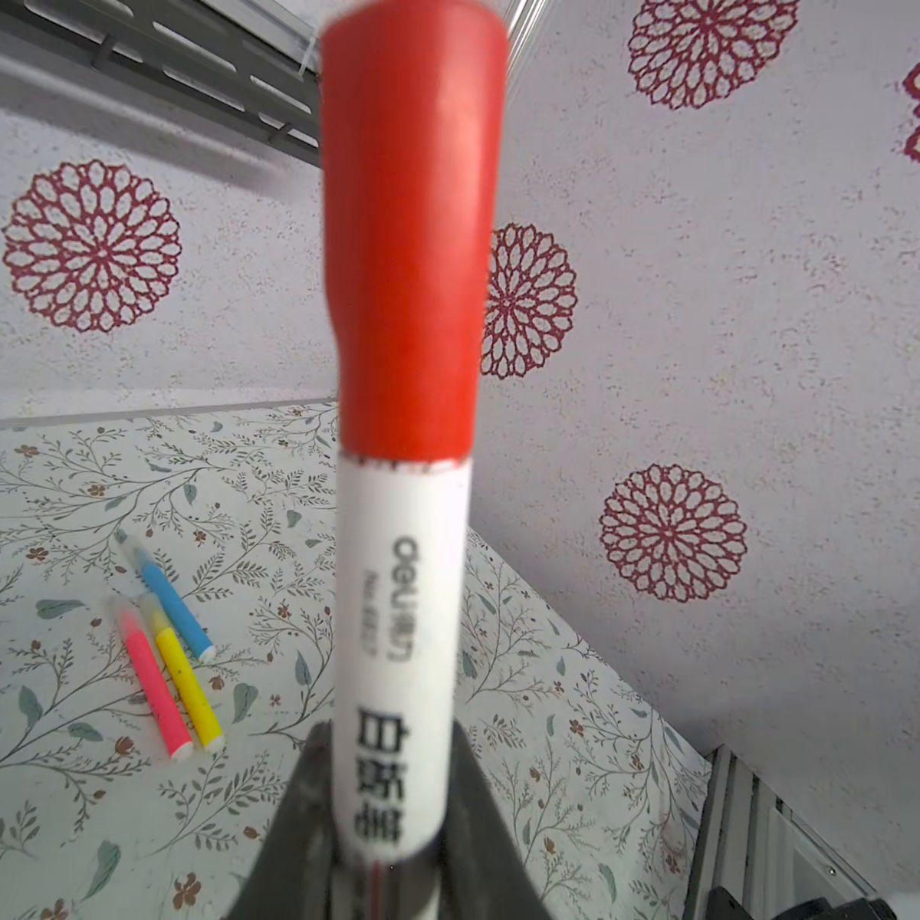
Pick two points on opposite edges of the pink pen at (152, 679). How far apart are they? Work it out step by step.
True span ≈ 13.7 cm
Opposite edges: (118, 595), (184, 756)
Apparent span = √((184 - 118)² + (756 - 595)²) = 174 px
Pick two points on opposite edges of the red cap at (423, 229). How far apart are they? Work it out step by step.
True span ≈ 1.6 cm
Opposite edges: (325, 228), (490, 231)
Apparent span = √((490 - 325)² + (231 - 228)²) = 165 px
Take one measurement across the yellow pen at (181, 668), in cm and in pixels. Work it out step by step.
True span ≈ 13.2 cm
Opposite edges: (149, 595), (216, 748)
Apparent span = √((216 - 149)² + (748 - 595)²) = 167 px
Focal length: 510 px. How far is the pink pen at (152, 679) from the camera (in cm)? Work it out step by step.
Distance = focal length × true span / apparent span = 510 × 13.7 / 174 = 40.2 cm
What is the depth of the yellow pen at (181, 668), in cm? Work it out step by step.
Distance = focal length × true span / apparent span = 510 × 13.2 / 167 = 40.3 cm
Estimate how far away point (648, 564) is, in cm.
69.3
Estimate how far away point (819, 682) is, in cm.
59.2
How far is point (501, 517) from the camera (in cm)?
82.5
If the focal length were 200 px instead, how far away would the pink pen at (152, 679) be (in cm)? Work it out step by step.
Distance = focal length × true span / apparent span = 200 × 13.7 / 174 = 15.7 cm
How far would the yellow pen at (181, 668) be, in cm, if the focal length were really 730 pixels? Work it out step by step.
Distance = focal length × true span / apparent span = 730 × 13.2 / 167 = 57.7 cm
